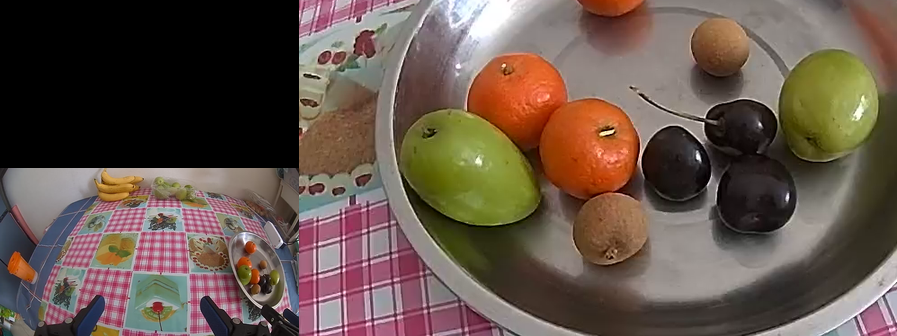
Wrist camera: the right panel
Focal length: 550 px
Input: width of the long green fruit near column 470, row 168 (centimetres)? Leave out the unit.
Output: 3.6
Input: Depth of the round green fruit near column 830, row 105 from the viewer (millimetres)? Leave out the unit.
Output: 187
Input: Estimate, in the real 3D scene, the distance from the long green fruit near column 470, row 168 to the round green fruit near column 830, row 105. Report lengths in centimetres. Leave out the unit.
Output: 13.1
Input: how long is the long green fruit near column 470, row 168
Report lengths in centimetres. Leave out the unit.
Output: 5.3
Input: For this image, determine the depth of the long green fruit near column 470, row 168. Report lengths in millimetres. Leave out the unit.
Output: 184
